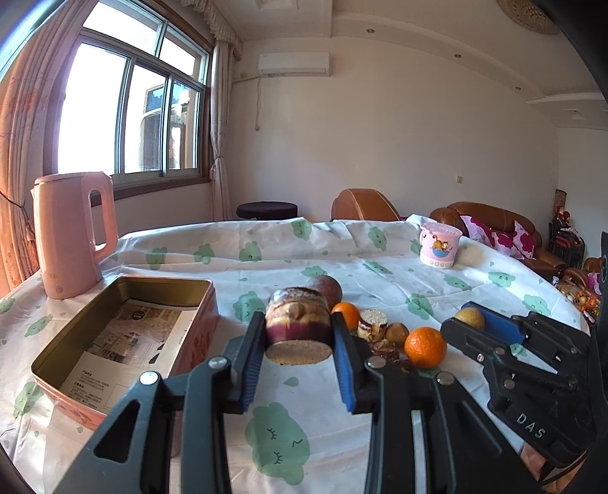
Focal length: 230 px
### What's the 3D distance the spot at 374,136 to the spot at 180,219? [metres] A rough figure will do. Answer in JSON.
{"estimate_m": 2.2}

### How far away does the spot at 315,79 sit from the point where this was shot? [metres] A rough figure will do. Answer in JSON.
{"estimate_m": 2.0}

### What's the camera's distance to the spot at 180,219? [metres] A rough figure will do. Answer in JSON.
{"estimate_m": 1.8}

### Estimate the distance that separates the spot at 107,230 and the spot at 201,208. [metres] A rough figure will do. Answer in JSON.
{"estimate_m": 1.9}

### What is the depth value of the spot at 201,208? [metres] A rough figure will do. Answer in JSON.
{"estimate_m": 2.1}

